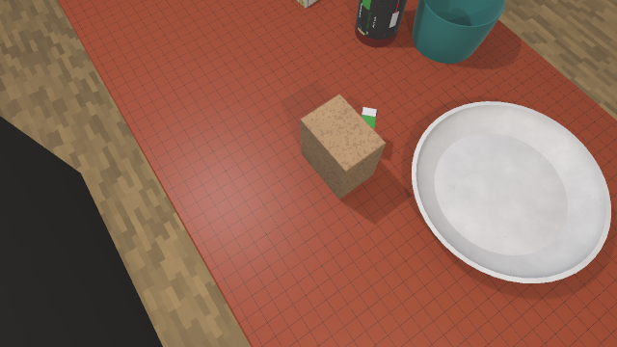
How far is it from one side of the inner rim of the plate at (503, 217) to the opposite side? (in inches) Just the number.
8
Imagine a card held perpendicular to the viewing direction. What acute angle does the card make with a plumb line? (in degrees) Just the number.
67
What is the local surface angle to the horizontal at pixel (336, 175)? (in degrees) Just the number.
90
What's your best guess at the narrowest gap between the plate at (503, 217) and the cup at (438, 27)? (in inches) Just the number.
3
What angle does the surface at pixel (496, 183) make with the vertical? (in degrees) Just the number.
90
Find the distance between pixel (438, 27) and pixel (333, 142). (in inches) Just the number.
8
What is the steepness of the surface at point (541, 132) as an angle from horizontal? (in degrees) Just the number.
36
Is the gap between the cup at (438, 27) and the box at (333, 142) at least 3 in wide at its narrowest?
Yes.
